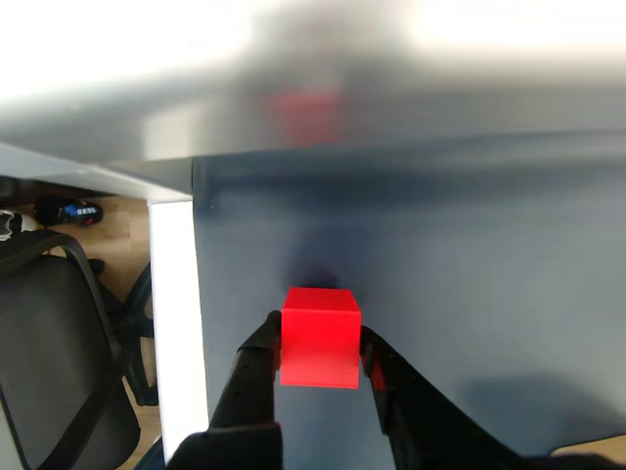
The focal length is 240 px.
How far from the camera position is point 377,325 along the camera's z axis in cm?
16.9

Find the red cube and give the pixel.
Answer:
(321,337)

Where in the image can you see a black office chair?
(59, 362)
